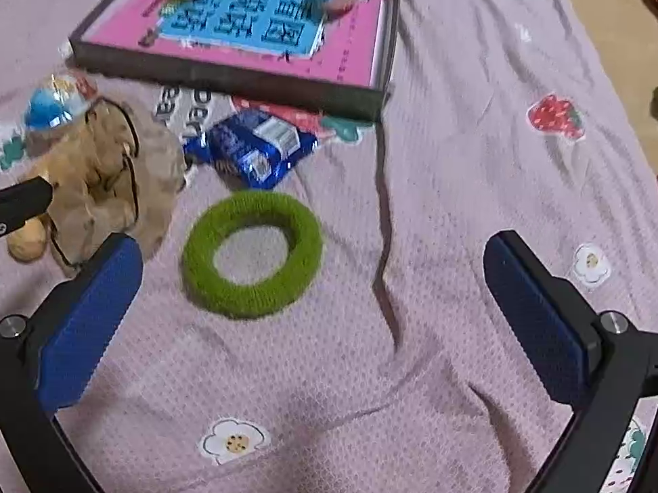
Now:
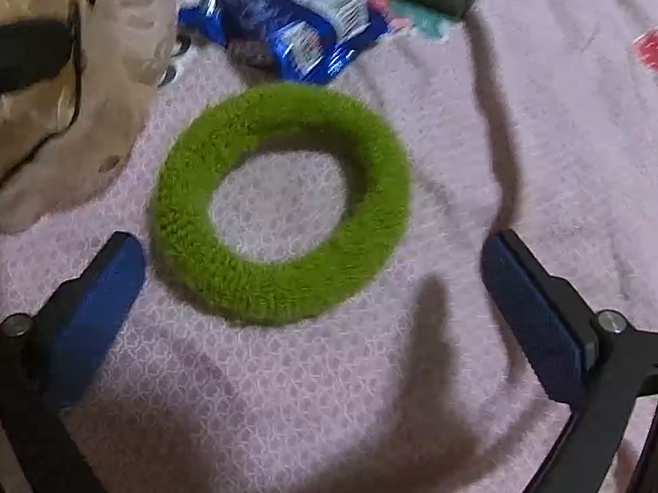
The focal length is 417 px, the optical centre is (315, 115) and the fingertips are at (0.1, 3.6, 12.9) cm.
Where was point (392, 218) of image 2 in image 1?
[312, 261]
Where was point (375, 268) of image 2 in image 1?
[304, 287]
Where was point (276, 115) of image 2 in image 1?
[245, 209]
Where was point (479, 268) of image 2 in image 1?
[371, 285]
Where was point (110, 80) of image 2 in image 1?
[149, 194]
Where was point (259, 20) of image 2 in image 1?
[232, 151]
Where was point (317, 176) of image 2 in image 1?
[270, 240]
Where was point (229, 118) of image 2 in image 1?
[219, 211]
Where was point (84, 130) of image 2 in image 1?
[142, 225]
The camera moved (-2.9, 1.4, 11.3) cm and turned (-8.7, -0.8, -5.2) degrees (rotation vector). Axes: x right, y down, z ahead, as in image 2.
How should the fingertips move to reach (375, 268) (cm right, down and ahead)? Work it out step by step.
Same point in image 1: (304, 287)
Lens distortion: too large to triangulate
Depth by eye ≈ 11.2 cm
Right of the camera ≈ 1.7 cm
Down from the camera ≈ 4.3 cm
From the fingertips = (right, down, depth) − fingertips = (1.7, 4.3, 11.2) − (0.1, 3.6, 12.9) = (1.6, 0.7, -1.7) cm
Is that point where the fingertips would close? yes
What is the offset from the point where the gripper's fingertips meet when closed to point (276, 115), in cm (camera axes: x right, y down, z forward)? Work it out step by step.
Same point in image 1: (245, 209)
Lens distortion: too large to triangulate
Depth by eye ≈ 13.2 cm
Right of the camera = (x − centre x) × depth / focal length = (276 − 315) × 13.2 / 417 = -1.2 cm
Down from the camera = (y − centre y) × depth / focal length = (115 − 115) × 13.2 / 417 = 0.0 cm
From the fingertips = (right, down, depth) − fingertips = (-1.2, 0.0, 13.2) − (0.1, 3.6, 12.9) = (-1.3, -3.6, 0.3) cm
Is that point where the fingertips would close? no
